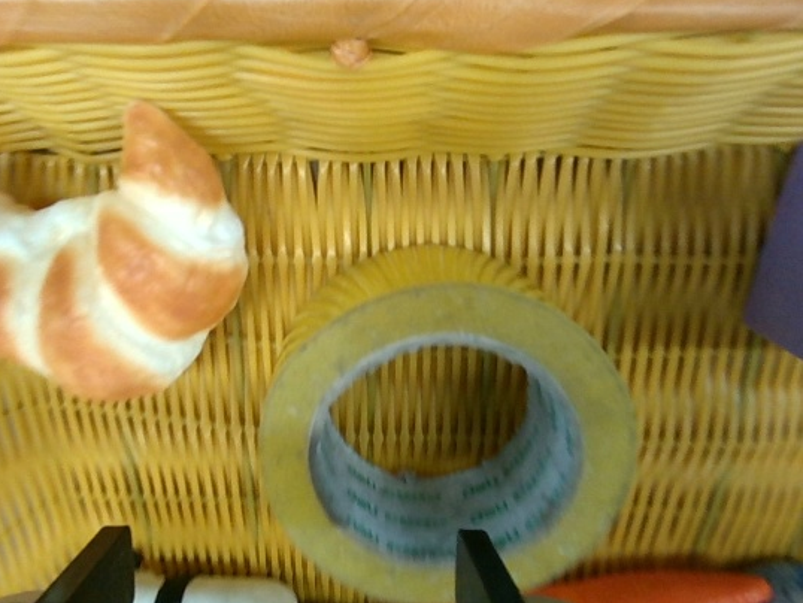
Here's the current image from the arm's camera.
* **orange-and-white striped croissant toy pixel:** x=79, y=273
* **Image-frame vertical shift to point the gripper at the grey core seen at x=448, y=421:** up
